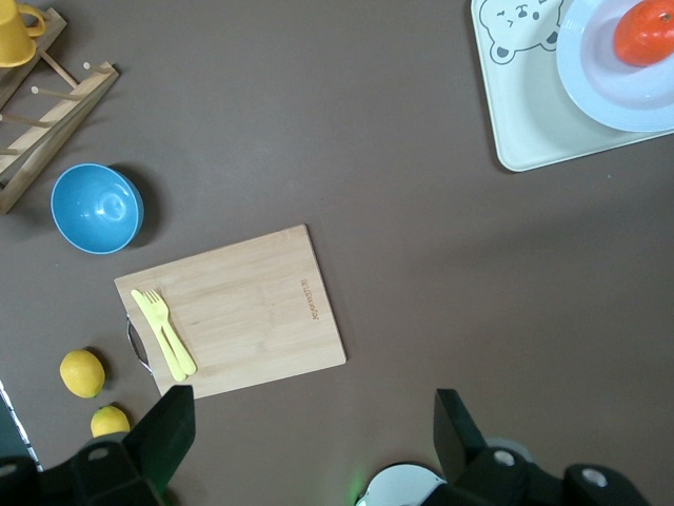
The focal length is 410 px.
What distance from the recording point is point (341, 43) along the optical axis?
58.5 cm

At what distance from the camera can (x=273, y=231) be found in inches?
25.48

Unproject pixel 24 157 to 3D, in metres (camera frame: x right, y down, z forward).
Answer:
(-0.471, -0.149, 0.603)

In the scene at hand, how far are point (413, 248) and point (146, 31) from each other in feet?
1.68

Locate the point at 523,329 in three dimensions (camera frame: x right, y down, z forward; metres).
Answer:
(0.298, 0.117, 0.660)

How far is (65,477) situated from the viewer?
3.98 inches

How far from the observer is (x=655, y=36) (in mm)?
519

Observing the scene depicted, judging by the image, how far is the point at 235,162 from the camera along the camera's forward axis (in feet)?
2.06

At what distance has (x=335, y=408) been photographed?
706 millimetres

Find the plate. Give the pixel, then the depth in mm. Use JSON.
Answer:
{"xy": [600, 85], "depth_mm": 577}

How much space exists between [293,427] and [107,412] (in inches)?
12.65

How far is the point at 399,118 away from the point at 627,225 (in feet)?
1.26

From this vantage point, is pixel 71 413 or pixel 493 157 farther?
pixel 71 413

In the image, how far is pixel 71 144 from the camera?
2.083ft

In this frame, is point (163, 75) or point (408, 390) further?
point (408, 390)

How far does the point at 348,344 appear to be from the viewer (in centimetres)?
68.0

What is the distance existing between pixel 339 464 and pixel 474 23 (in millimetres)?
742

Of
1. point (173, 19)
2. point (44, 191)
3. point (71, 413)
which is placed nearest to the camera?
point (173, 19)
